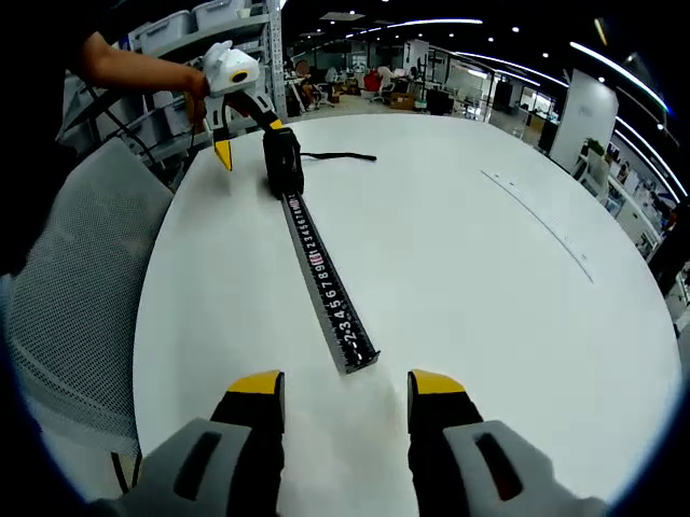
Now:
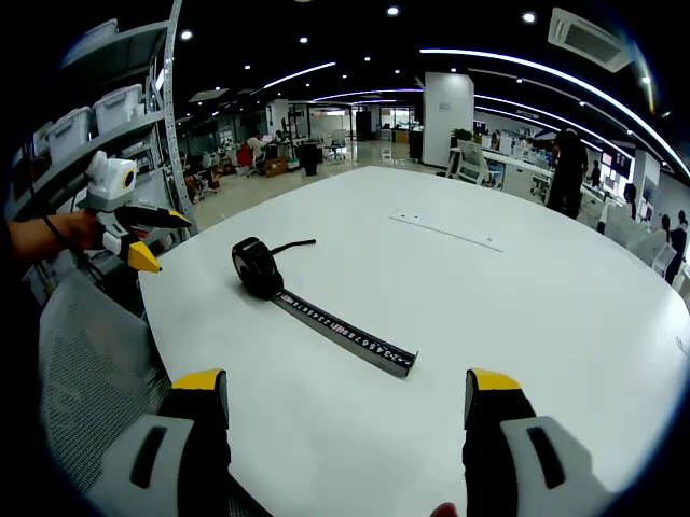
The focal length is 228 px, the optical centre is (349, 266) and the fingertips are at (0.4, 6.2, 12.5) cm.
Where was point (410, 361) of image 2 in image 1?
[366, 357]
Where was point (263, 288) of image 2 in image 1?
[278, 183]
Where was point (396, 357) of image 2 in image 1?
[352, 338]
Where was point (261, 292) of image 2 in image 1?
[275, 187]
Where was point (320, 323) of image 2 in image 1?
[302, 244]
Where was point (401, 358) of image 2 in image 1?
[357, 344]
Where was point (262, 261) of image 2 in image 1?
[286, 151]
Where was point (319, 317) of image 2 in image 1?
[308, 236]
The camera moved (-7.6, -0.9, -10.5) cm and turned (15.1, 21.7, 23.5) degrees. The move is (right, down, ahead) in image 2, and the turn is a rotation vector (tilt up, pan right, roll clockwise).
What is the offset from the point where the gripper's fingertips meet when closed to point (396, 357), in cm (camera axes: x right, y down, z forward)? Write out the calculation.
Match in image 1: (352, 338)
Lens distortion: small
Without the rotation = (352, 338) rotated by (-15.1, -21.7, -23.5) degrees = (307, 427)
Shift in x = 307 - 396 = -89 px
Pixels from centre = 307 - 349 = -42 px
Depth = (focal length × move right - pixels from centre × move ahead) / shift = (228 × (-7.6) - (-42) × (-10.5)) / (-89) = (-1732.8 - 441) / (-89) = -2173.8 / (-89) = 24.4 cm
Right of the camera ≈ 5.4 cm
Down from the camera ≈ 10.4 cm
Offset = (right, down, depth) - fingertips = (5.4, 10.4, 24.4) - (0.4, 6.2, 12.5) = (5.0, 4.2, 11.9) cm
Between the fingers? no
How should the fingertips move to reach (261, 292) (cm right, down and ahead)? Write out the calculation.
Match in image 1: (275, 187)
Lens distortion: small
Without the rotation = (275, 187) rotated by (-15.1, -21.7, -23.5) degrees = (148, 301)
Shift in x = 148 - 261 = -113 px
Pixels from centre = 148 - 349 = -201 px
Depth = (focal length × move right - pixels from centre × move ahead) / shift = (228 × (-7.6) - (-201) × (-10.5)) / (-113) = (-1732.8 - 2110.5) / (-113) = -3843.3 / (-113) = 34.0 cm
Right of the camera ≈ -13.9 cm
Down from the camera ≈ 4.1 cm
Offset = (right, down, depth) - fingertips = (-13.9, 4.1, 34.0) - (0.4, 6.2, 12.5) = (-14.3, -2.1, 21.5) cm
Between the fingers? no
